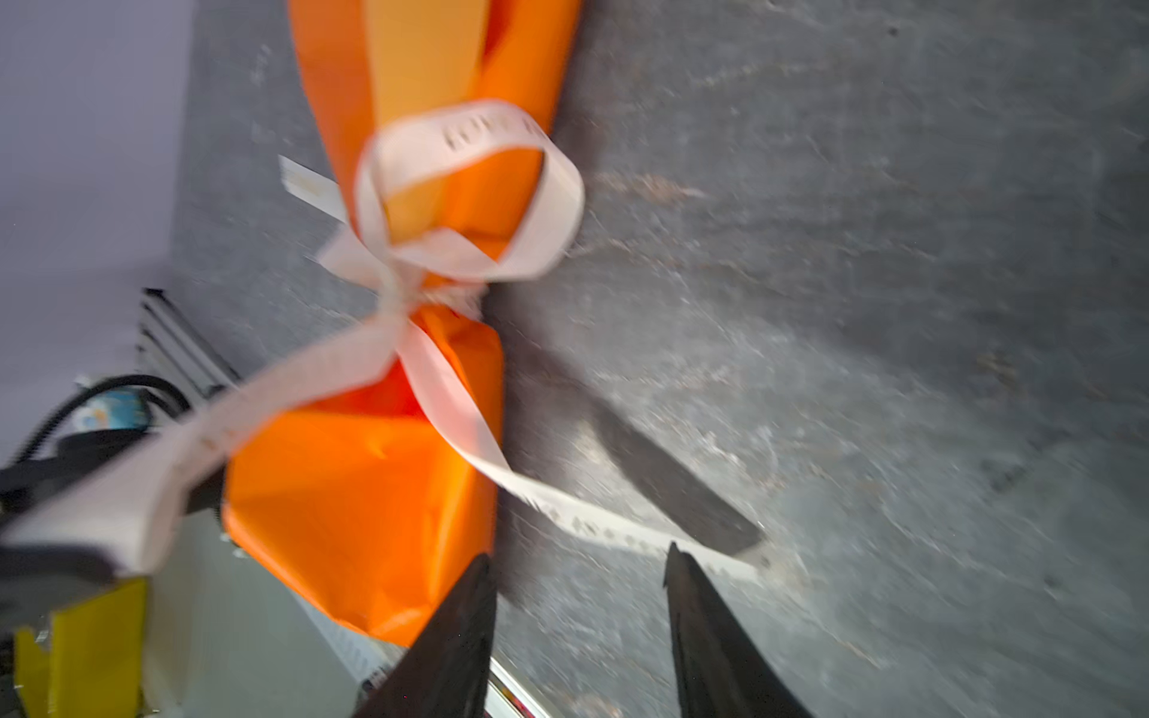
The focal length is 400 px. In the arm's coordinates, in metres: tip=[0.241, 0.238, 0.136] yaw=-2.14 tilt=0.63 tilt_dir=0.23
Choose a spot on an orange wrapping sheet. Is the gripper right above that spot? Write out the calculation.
Orange wrapping sheet: pixel (361, 510)
Where the gripper would land: (690, 439)
Error right in the image ≈ -0.132 m
Error up in the image ≈ -0.025 m
Image right, in the arm's axes = (cos(yaw), sin(yaw)) = (cos(-2.14), sin(-2.14)) = (-0.539, -0.842)
Image up, in the arm's axes = (-sin(yaw), cos(yaw)) = (0.842, -0.539)
Move = error right * image right + error up * image up = -0.132 * (-0.539, -0.842) + (-0.025) * (0.842, -0.539) = (0.050, 0.125) m
Goal = tip + move = (0.241, 0.238) + (0.050, 0.125) = (0.291, 0.363) m
Distance to move = sqrt(0.050^2 + 0.125^2) = 0.135 m
Lined up (within 0.02 m)? 0.135 >= 0.02, so no
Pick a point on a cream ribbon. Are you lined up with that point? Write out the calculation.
Cream ribbon: pixel (121, 512)
Where the gripper would land: (690, 439)
Error right in the image ≈ -0.122 m
Error up in the image ≈ 0.006 m, ignoring height (the point only appears below the landing spot because of the viewpoint)
Image right, in the arm's axes = (cos(yaw), sin(yaw)) = (cos(-2.14), sin(-2.14)) = (-0.539, -0.842)
Image up, in the arm's axes = (-sin(yaw), cos(yaw)) = (0.842, -0.539)
Move = error right * image right + error up * image up = -0.122 * (-0.539, -0.842) + 0.006 * (0.842, -0.539) = (0.071, 0.099) m
Goal = tip + move = (0.241, 0.238) + (0.071, 0.099) = (0.312, 0.337) m
Distance to move = sqrt(0.071^2 + 0.099^2) = 0.122 m
Lined up (within 0.02 m)? 0.122 >= 0.02, so no
